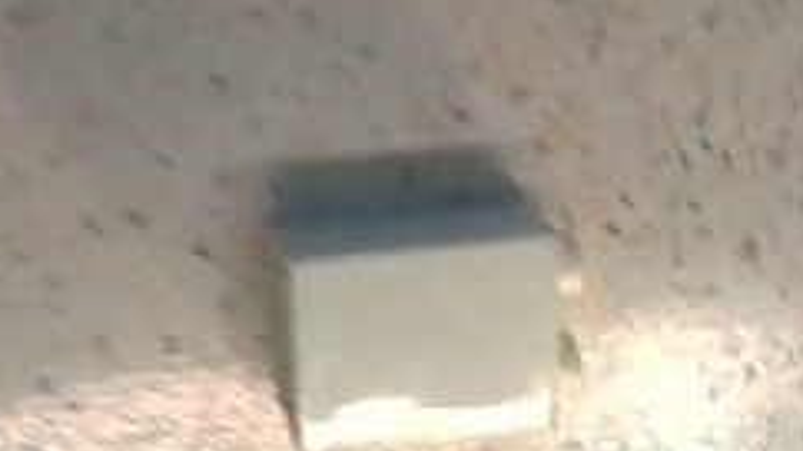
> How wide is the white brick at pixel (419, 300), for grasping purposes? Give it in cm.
3.9 centimeters
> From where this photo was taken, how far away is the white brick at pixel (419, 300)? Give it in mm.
179 millimeters
